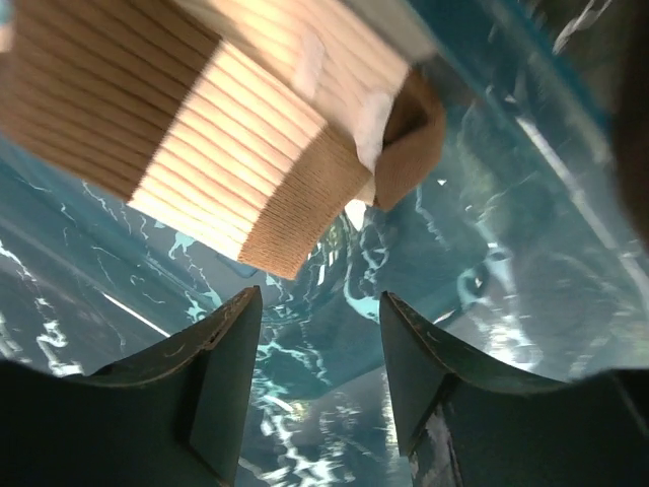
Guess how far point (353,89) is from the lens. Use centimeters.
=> 13.9 centimeters
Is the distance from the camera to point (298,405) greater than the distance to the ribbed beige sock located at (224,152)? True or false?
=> true
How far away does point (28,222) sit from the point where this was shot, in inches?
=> 8.2 inches
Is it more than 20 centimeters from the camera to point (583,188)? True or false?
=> false
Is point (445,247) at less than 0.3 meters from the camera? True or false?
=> true
